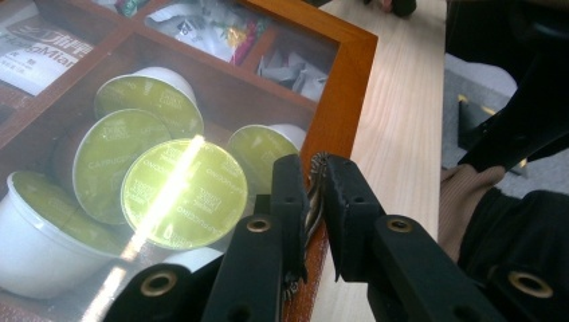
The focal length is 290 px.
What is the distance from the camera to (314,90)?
167 millimetres

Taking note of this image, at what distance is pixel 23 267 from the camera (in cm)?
8.1

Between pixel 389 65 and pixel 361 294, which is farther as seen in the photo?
pixel 389 65

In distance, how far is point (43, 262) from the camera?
0.304 feet

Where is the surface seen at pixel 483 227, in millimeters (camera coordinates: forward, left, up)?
(272, -187, -62)

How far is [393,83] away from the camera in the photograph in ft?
0.914

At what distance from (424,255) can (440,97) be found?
270mm

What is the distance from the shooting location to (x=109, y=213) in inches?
3.71

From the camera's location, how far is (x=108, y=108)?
0.397 feet

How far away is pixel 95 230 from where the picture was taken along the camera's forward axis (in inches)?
3.56

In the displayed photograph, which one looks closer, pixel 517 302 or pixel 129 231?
pixel 517 302

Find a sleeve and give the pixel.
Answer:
(471,201)

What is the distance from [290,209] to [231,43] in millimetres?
128

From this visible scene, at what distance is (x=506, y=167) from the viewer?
42.0 cm

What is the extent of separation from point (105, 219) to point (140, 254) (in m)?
0.016

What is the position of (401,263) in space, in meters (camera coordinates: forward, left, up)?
(0.060, -0.024, -0.021)

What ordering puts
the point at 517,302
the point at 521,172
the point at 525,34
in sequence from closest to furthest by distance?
1. the point at 517,302
2. the point at 525,34
3. the point at 521,172

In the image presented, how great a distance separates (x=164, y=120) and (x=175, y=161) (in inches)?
0.95
